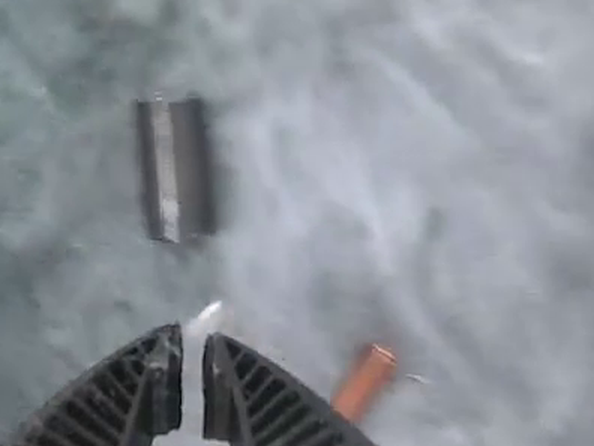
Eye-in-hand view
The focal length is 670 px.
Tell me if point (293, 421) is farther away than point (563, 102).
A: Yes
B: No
B
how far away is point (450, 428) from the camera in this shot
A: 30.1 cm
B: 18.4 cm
B
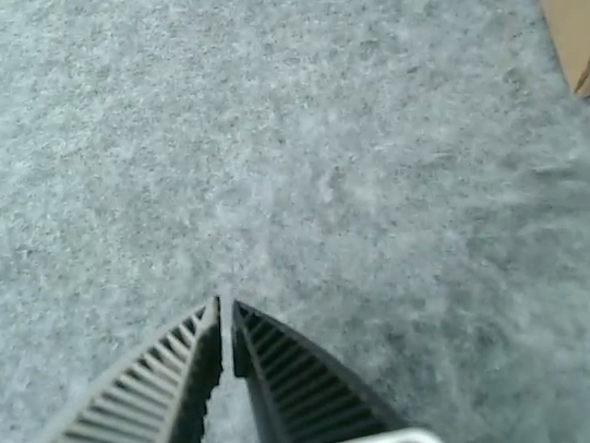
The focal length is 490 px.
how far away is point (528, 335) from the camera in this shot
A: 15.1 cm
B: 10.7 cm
A
